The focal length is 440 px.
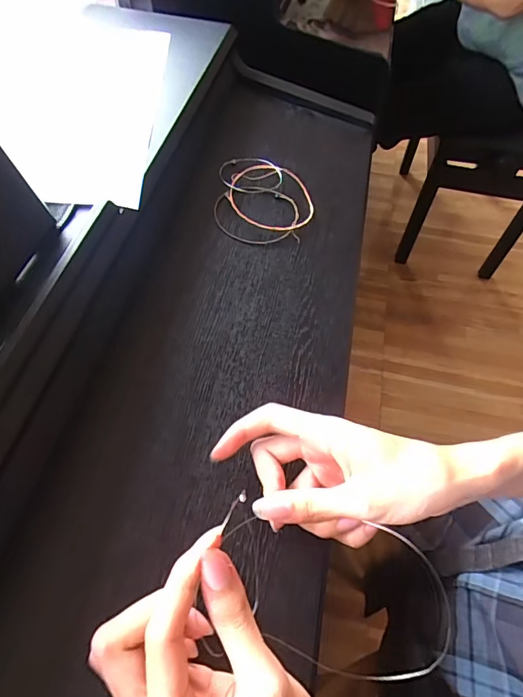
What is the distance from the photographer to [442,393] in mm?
1173

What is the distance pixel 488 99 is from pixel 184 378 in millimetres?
1077

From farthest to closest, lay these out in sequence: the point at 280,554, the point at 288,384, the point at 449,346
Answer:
the point at 449,346, the point at 288,384, the point at 280,554

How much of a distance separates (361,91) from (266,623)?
1.132 m

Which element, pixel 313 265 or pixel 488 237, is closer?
pixel 313 265

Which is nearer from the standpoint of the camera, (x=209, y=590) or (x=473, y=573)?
(x=209, y=590)

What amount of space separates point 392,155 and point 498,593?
1697 mm

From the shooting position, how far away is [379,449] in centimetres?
27.5

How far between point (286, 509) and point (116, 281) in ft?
0.717

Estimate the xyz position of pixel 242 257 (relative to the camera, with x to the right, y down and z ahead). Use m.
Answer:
(-0.018, -0.089, 0.416)

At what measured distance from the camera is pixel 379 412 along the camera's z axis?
114.0 cm

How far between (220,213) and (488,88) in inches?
36.25

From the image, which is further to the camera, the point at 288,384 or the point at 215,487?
the point at 288,384

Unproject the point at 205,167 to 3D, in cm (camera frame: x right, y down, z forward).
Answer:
(-6.0, -19.5, 45.6)

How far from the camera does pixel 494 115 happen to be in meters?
1.014

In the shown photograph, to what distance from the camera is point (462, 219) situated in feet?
4.924

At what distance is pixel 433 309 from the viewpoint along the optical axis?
1.318m

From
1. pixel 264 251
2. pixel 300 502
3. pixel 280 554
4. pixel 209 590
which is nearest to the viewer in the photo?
pixel 209 590

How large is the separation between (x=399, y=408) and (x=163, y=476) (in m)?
0.940

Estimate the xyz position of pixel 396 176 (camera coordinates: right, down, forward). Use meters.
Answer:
(0.533, -0.681, 1.668)

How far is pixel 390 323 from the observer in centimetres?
129.2

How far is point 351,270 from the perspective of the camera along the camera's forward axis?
436 millimetres

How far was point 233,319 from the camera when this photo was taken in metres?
0.381
